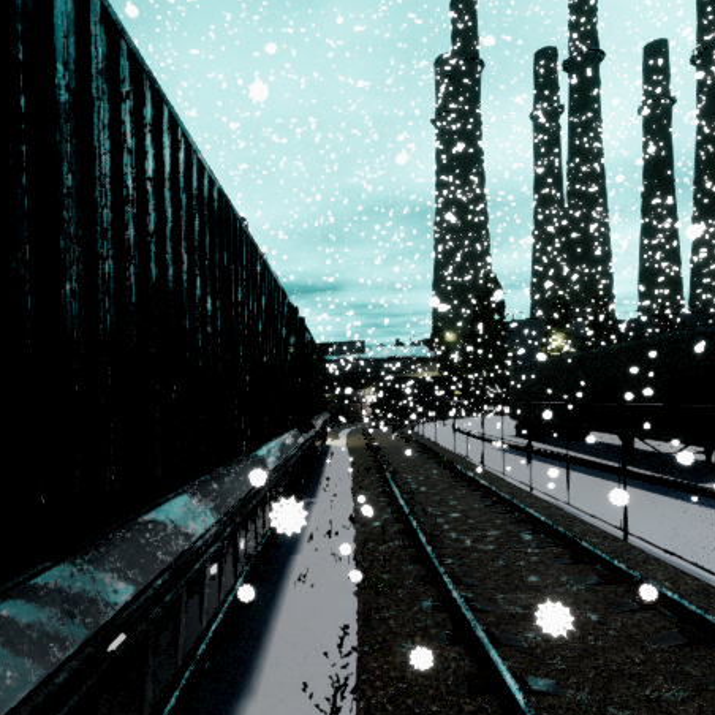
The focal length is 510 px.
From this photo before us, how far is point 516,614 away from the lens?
16.7ft

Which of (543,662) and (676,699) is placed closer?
(676,699)

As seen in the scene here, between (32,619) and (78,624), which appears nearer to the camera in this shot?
(32,619)

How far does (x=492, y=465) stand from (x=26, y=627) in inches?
699

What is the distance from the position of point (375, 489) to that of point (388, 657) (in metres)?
7.81

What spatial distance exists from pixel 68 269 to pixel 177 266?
136 centimetres

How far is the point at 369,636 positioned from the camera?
470 cm

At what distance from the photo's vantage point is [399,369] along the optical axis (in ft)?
229

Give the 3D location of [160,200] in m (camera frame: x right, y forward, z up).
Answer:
(-1.17, 2.98, 0.92)

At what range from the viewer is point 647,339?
14.7 m

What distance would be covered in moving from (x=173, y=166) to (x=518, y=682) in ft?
14.4

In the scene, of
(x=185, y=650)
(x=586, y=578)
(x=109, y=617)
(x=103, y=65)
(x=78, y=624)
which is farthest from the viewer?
(x=586, y=578)

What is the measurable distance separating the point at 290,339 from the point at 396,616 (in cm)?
538

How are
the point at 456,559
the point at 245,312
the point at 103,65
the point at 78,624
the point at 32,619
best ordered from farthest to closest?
the point at 456,559 → the point at 245,312 → the point at 103,65 → the point at 78,624 → the point at 32,619

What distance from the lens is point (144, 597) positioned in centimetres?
191

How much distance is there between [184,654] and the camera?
106 inches

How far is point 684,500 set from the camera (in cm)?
1285

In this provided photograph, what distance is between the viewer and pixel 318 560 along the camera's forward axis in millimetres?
6779

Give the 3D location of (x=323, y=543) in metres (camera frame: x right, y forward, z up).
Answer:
(-0.55, 7.59, -2.89)

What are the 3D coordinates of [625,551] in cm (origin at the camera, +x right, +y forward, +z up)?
(380, 740, -280)

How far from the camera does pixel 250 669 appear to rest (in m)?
3.84

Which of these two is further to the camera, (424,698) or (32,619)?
(424,698)

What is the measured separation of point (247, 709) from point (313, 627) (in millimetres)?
1432
